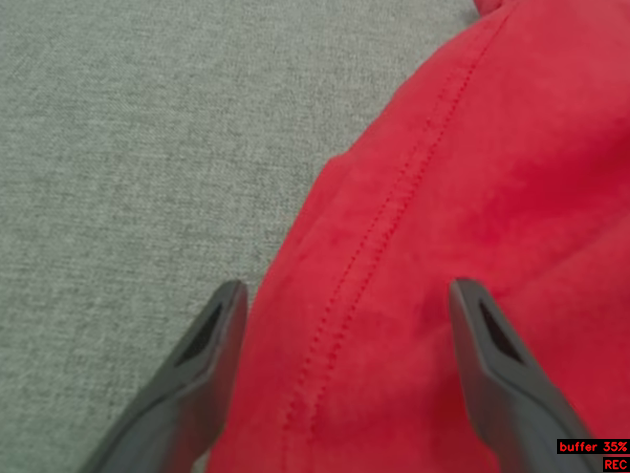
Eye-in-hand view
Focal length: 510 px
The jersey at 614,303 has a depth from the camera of 4.4 inches.
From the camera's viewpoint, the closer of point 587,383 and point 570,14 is point 587,383.
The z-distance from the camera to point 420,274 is 4.7 inches.
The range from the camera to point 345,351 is 4.2 inches.
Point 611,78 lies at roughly 6.1 inches from the camera.
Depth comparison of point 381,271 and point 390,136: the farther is point 390,136.
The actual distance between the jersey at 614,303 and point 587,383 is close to 0.8 inches.
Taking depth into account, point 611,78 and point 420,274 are 3.8 inches apart.
